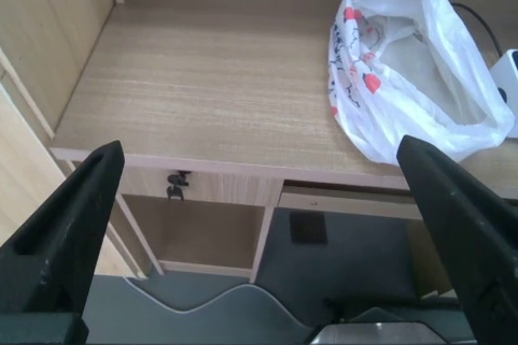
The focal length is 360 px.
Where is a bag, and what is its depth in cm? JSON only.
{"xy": [414, 88], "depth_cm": 44.1}
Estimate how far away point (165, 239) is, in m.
0.992
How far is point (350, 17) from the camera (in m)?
0.494
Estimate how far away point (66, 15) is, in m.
0.480
